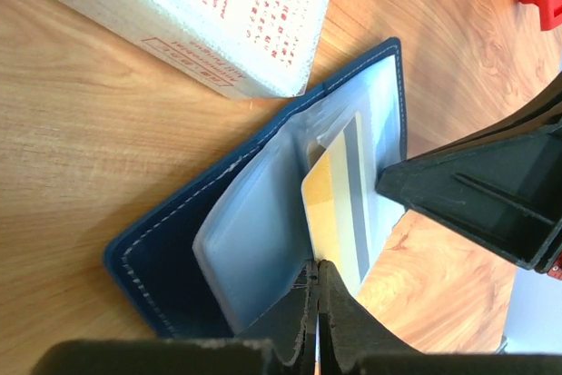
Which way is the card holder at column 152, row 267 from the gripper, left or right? Left.
